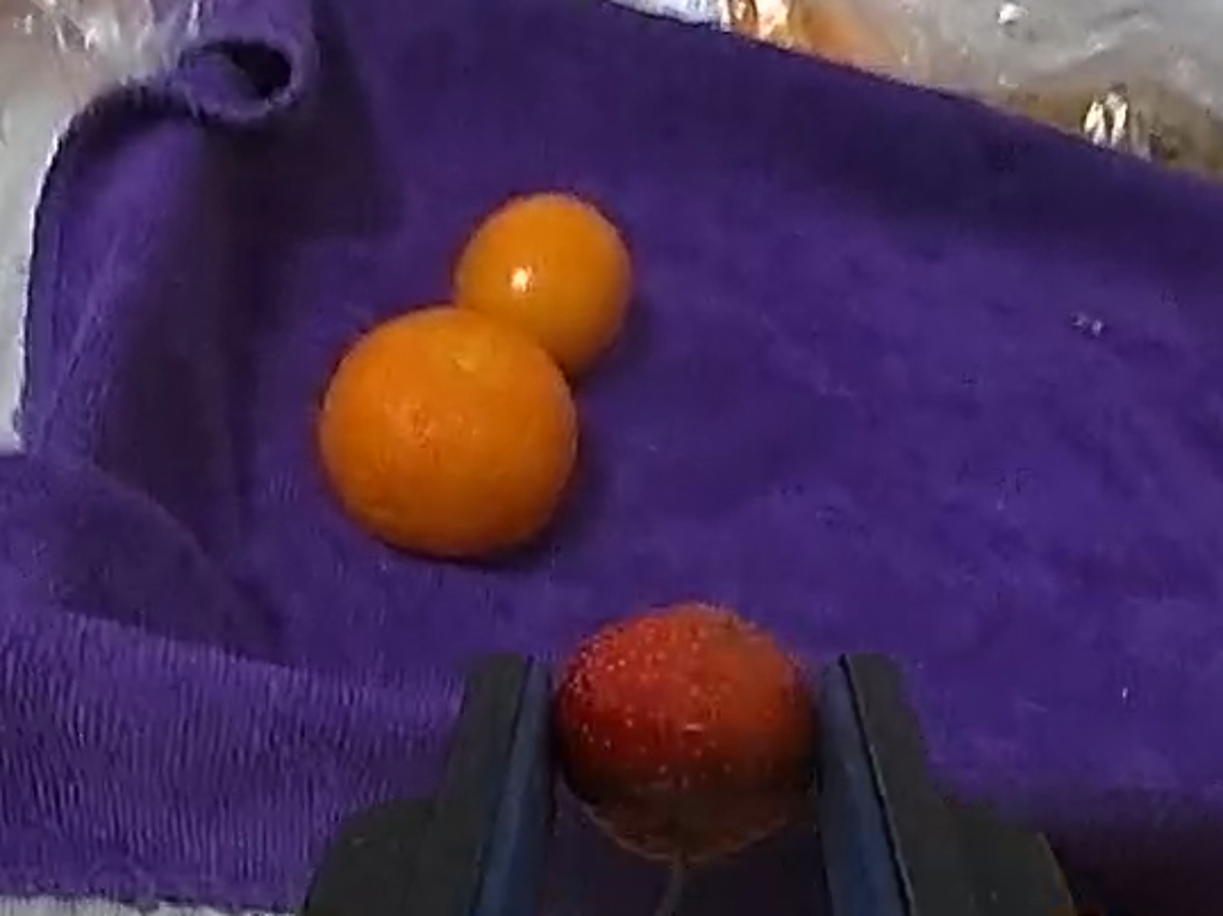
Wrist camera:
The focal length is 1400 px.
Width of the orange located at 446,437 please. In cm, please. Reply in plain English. It's about 3.8 centimetres across.
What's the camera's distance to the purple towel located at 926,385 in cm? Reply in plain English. Estimated at 29.6 centimetres.
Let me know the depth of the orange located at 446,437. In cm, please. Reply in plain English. 20.0 centimetres or so.
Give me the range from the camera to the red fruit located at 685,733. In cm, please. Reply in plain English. About 11.0 centimetres.
